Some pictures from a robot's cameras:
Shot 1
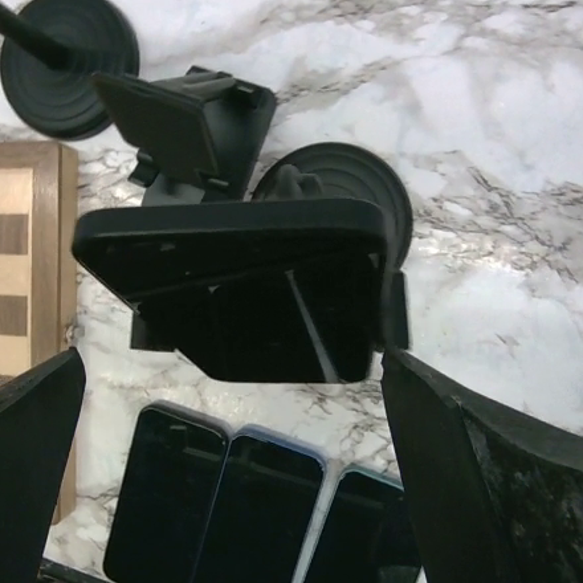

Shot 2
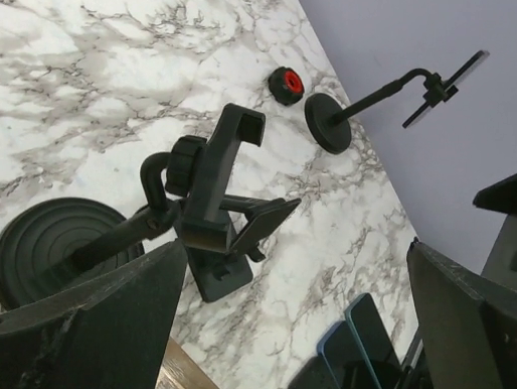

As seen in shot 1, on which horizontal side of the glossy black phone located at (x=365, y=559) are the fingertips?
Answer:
Left.
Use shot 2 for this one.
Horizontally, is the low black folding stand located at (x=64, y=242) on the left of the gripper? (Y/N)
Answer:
Y.
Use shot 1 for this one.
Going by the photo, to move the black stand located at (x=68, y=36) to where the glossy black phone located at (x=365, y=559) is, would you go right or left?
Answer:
Right.
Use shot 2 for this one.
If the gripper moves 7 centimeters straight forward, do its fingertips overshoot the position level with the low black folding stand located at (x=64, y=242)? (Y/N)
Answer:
N.
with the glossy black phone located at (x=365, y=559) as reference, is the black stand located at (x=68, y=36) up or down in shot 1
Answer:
Up.
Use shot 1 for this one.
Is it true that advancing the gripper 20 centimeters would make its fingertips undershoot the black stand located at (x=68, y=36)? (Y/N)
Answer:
Y.
